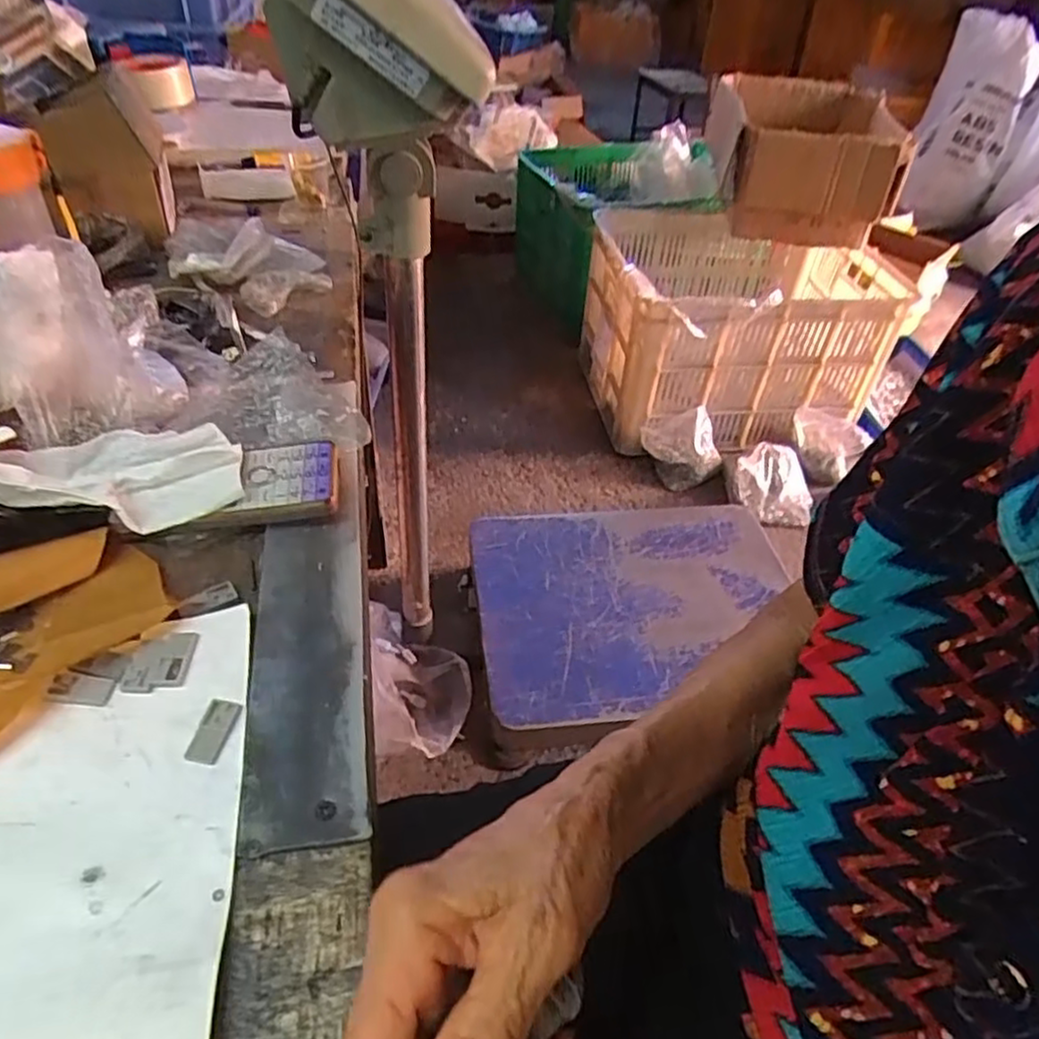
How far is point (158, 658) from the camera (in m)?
0.342
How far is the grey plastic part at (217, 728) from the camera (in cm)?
31.9
